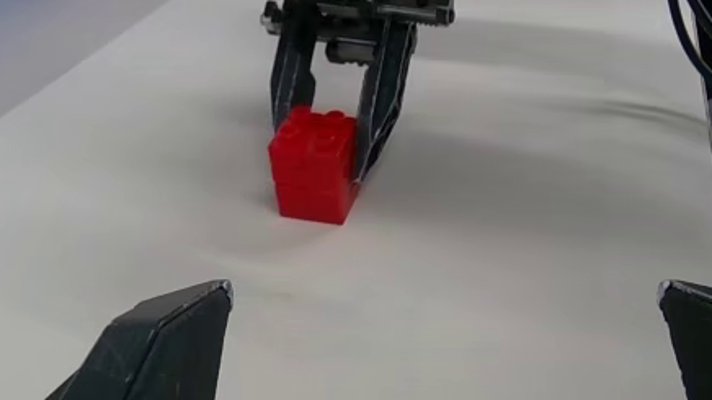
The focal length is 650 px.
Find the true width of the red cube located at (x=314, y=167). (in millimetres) 35 mm.
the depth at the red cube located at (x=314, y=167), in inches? 10.7 in.
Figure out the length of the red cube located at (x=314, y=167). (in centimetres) 5.0 cm.
